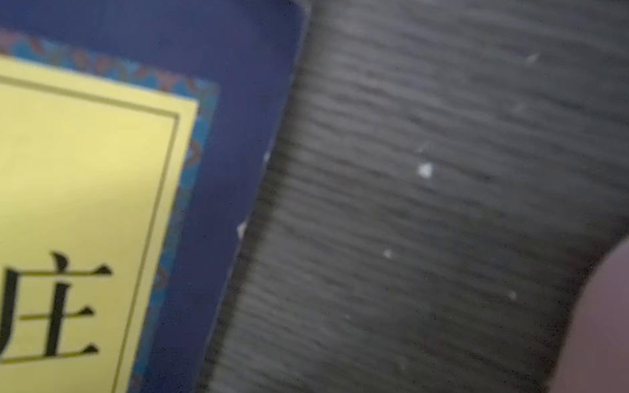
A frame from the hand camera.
### Do you think the spot at x=483, y=256 or the spot at x=224, y=94 is closer to the camera?
A) the spot at x=224, y=94
B) the spot at x=483, y=256
A)

### Which is the more distant of the spot at x=54, y=278 and the spot at x=408, y=278?
A) the spot at x=408, y=278
B) the spot at x=54, y=278
A)

### Need the farther of the spot at x=139, y=279 and the spot at x=520, y=390 from the camera.
A) the spot at x=520, y=390
B) the spot at x=139, y=279
A)

### The spot at x=408, y=278 is how far from the spot at x=54, y=278?
A) 2.2 inches
B) 5.2 inches
C) 3.4 inches
D) 7.9 inches
A)

### What's the camera's distance to the spot at x=276, y=150?
A) 1.4 inches
B) 3.1 inches
B)

